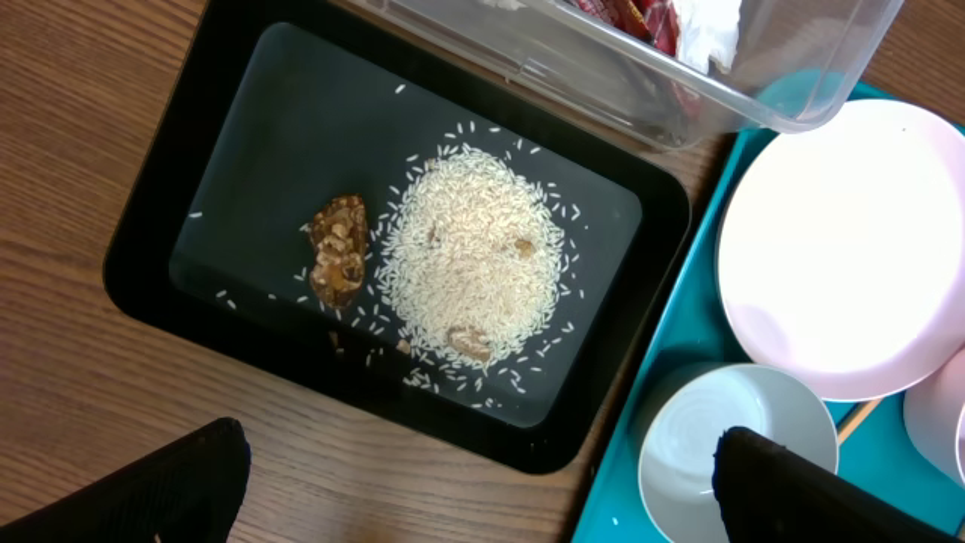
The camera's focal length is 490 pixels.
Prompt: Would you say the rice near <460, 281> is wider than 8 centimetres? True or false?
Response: true

